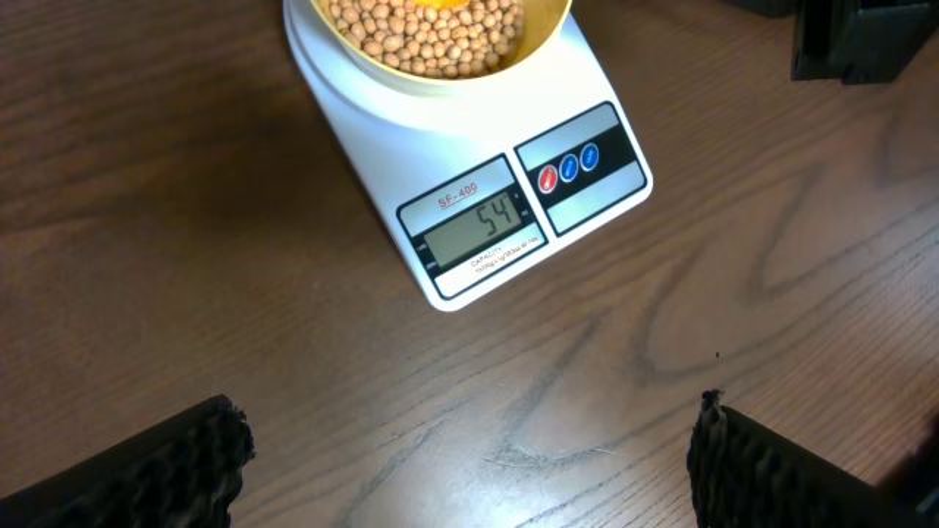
[request] Before the grasp: does the display fit within a 40 mm grip aperture? Yes or no?
[reply] yes
[request] Which is further off, the display or the bowl? Answer in a sentence.
[reply] Out of the display and the bowl, the one further from the camera is the display.
[request] Estimate the camera's range to the scale. Answer in a sentence.
[reply] From the viewpoint of this photo, the scale is 255 mm away.
[request] Compute the real length of the display. Answer in a sentence.
[reply] From one end to the other, the display is roughly 51 mm.
